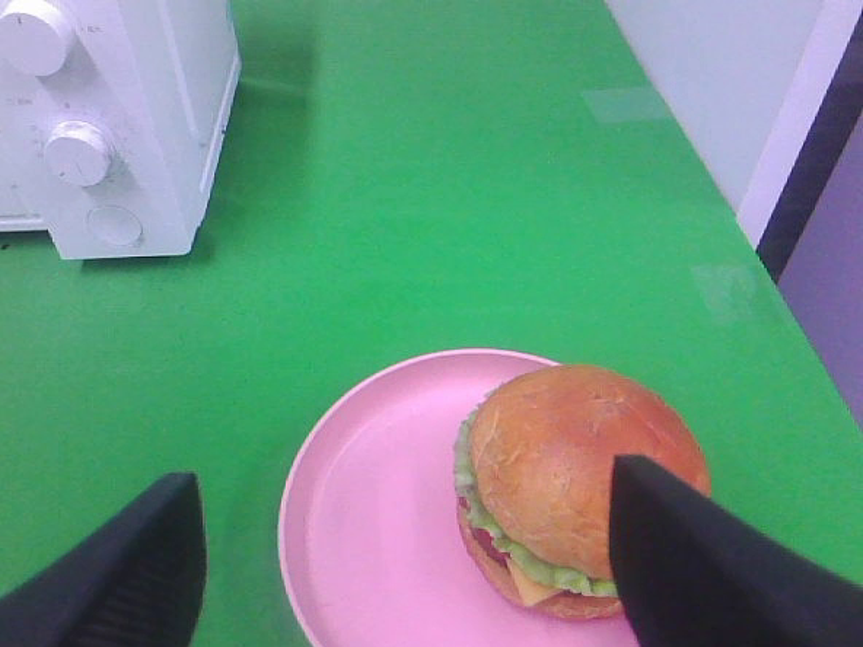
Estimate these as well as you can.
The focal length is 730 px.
<question>gripper axis vs the burger @ (x=564, y=481): inside 2in? Format: JSON</question>
<answer>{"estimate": false}</answer>
<question>Where's the pink plate @ (x=368, y=539) relative to you, gripper frame, all three ways (inches)? Format: JSON Positive means right and down and forward.</question>
<answer>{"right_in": -0.5, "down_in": 6.8, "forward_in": 8.7}</answer>
